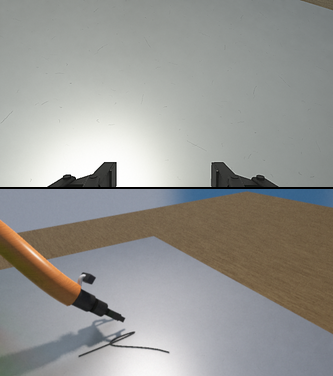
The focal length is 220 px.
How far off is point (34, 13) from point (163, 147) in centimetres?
24.2

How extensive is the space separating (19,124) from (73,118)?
0.041 meters

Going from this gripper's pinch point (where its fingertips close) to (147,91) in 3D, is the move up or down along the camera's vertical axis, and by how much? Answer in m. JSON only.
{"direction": "up", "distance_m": 0.060}

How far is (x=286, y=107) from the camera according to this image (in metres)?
0.272

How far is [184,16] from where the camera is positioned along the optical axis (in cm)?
36.6

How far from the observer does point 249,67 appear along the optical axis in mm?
310

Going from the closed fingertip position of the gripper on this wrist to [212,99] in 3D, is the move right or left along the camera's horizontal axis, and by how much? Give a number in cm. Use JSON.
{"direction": "right", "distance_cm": 5.5}

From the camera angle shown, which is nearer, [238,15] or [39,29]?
[39,29]

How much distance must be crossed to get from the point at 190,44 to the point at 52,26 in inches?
7.18

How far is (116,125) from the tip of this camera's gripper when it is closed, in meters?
0.069

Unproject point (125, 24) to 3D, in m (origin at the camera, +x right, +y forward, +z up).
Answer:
(-0.059, 0.312, 0.099)

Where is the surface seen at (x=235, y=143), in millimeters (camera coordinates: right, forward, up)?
(69, 218, -50)

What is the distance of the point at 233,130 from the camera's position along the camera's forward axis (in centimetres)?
22.8

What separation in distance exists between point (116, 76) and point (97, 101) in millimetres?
41

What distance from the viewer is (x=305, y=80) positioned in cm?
32.0

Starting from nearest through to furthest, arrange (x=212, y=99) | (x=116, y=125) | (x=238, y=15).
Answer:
1. (x=116, y=125)
2. (x=212, y=99)
3. (x=238, y=15)

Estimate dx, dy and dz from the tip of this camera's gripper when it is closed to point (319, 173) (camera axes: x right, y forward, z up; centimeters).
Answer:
(15.4, 5.9, -2.2)

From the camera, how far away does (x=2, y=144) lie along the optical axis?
0.552 feet

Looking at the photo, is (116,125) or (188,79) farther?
(188,79)

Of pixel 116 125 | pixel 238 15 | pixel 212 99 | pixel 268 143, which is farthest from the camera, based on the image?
pixel 238 15

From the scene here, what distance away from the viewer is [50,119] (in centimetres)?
19.0

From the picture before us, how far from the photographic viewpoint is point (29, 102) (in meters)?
0.197

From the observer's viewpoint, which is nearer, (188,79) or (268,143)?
(268,143)

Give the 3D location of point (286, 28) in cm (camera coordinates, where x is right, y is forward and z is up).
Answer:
(23.3, 42.6, 12.8)

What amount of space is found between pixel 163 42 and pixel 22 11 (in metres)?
0.187

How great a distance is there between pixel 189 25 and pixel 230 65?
99mm

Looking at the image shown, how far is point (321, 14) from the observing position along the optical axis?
0.525 m
